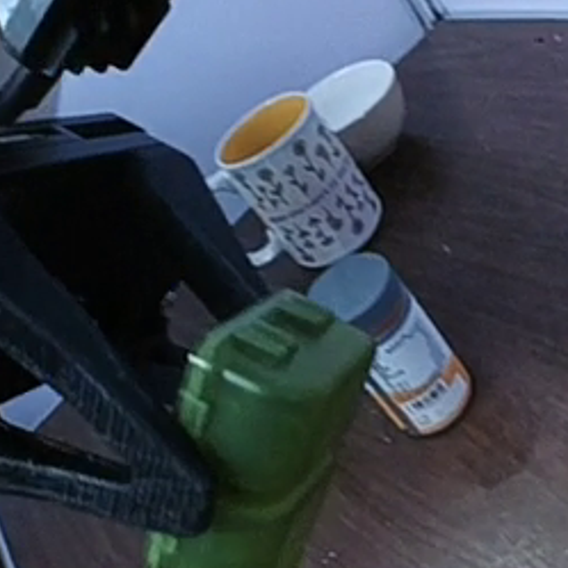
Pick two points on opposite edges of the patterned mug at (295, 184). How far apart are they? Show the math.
Real size: about 8.6 cm
Endpoints: (251, 209), (349, 155)
Size in the image = sqrt((349 - 251)^2 + (209 - 155)^2) = 112 px
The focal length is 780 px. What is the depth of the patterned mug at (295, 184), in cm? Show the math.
Depth = focal length * real size / size in the image = 780 * 8.6 / 112 = 59.9 cm
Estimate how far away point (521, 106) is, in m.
0.647
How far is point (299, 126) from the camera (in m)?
0.563
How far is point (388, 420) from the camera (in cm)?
47.0
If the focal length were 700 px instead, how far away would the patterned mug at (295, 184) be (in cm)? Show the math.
Depth = focal length * real size / size in the image = 700 * 8.6 / 112 = 53.8 cm
